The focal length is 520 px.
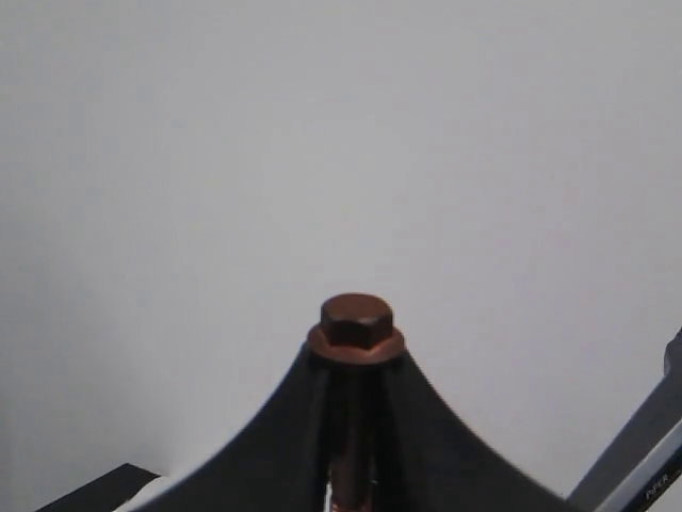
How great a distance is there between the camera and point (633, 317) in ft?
2.177

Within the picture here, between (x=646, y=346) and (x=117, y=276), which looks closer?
(x=646, y=346)

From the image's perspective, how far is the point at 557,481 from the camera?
697mm

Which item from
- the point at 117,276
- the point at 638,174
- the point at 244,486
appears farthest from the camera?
the point at 117,276

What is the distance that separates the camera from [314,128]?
73.3cm

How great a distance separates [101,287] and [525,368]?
0.643m

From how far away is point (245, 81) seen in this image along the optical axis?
2.450 ft

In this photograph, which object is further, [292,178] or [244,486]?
[292,178]

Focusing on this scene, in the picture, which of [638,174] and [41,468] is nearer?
[638,174]

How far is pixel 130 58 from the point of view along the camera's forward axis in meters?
0.777

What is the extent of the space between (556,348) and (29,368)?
2.711 ft

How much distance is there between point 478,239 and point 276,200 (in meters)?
0.287

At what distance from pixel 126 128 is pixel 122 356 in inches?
14.18

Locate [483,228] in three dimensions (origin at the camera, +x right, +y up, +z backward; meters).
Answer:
(0.187, 0.006, -0.696)

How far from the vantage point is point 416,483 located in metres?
0.068

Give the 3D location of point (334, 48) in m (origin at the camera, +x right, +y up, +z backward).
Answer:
(-0.011, 0.250, -0.716)

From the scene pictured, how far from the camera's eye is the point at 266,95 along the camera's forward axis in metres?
0.743

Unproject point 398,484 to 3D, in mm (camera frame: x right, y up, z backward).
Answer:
(9, -39, -83)

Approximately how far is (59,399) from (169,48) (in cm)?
59.6

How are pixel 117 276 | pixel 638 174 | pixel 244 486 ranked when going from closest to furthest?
pixel 244 486 → pixel 638 174 → pixel 117 276

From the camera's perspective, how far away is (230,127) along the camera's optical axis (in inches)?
29.84

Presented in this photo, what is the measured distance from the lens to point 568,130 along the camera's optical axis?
666mm

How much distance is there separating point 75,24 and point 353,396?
2.826ft
